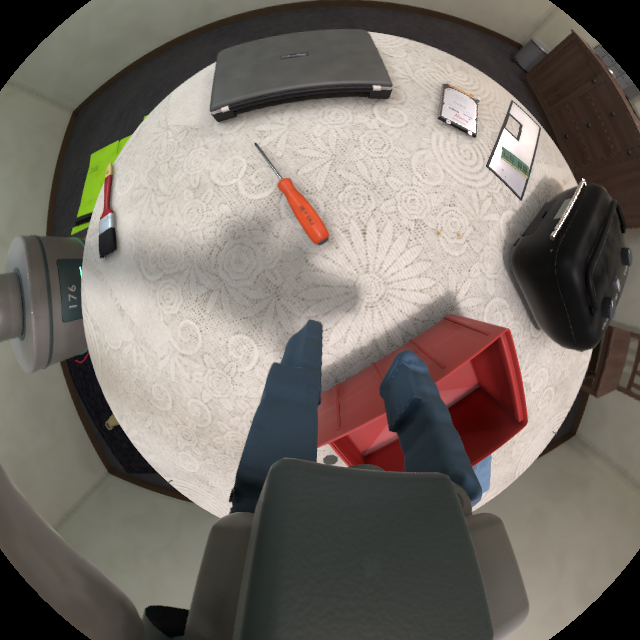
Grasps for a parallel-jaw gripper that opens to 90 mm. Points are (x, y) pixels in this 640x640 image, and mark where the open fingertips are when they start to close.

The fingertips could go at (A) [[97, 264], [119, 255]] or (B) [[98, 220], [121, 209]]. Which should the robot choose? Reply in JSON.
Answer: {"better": "B", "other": "slips"}

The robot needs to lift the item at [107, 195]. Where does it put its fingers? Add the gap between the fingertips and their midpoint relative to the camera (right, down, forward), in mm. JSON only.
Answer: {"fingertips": [[97, 228], [122, 215]], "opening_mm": 86, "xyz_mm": [-396, -183, 291]}

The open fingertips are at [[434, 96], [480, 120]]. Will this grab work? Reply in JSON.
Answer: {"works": true}

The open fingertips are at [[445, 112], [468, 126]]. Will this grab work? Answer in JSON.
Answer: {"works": false, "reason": "too_narrow"}

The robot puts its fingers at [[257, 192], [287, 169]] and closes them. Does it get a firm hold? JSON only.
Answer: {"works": false, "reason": "misses"}

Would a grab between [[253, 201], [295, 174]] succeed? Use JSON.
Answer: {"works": false, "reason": "off_balance"}

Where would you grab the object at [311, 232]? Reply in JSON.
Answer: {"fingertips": [[288, 221], [318, 203]]}

